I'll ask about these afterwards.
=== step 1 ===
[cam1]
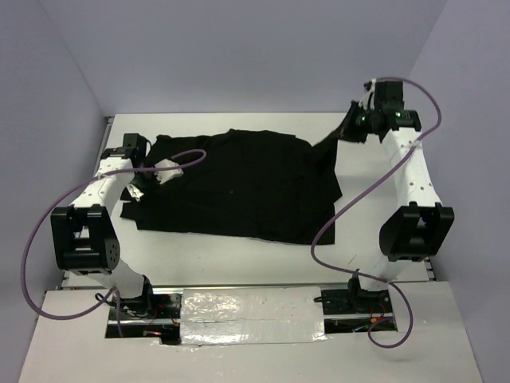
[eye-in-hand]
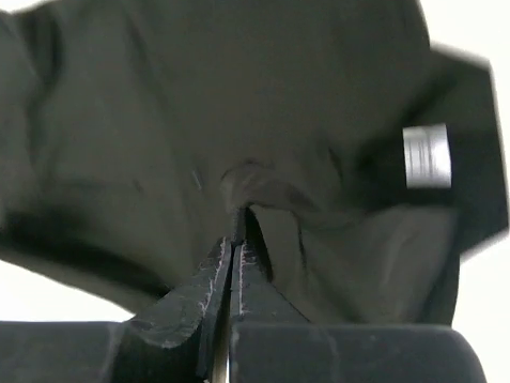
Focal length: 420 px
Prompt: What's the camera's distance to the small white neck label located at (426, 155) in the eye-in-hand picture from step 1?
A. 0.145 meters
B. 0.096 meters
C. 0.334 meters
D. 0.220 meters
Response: C.

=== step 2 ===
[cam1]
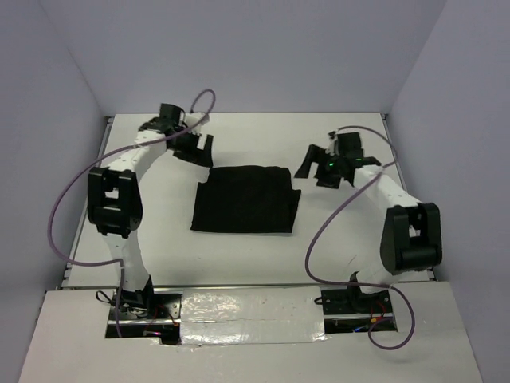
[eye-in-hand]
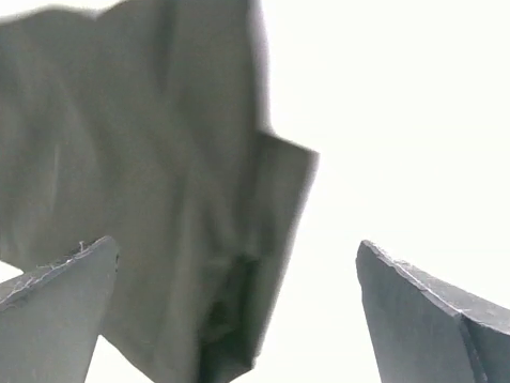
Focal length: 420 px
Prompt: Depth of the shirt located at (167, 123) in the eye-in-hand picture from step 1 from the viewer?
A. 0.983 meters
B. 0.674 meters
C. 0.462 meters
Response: C.

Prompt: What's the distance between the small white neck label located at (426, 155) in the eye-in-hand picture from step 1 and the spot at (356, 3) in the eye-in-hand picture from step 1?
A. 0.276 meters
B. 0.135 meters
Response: B.

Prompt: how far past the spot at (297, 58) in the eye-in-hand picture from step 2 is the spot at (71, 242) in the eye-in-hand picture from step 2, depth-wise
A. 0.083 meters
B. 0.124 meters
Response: B.

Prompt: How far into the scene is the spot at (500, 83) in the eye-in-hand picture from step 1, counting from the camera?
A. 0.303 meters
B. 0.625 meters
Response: A.

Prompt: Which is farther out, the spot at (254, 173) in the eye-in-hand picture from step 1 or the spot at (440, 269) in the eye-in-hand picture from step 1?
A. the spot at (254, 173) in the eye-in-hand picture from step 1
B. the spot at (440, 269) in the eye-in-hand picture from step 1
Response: A.

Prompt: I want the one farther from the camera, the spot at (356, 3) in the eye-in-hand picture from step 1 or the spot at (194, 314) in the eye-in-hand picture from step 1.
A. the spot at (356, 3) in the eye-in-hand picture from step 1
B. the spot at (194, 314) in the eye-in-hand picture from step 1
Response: A.

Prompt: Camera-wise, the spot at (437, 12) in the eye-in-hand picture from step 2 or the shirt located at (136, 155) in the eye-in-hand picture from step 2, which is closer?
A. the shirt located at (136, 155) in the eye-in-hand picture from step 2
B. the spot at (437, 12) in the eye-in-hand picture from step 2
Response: B.

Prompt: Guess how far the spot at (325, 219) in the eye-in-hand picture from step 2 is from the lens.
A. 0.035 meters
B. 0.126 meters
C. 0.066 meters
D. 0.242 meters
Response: D.

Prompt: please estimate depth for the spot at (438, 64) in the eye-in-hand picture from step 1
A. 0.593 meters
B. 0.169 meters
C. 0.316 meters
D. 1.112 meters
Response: C.

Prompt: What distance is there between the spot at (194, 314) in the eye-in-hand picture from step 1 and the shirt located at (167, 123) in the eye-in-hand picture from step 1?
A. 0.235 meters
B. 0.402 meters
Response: B.

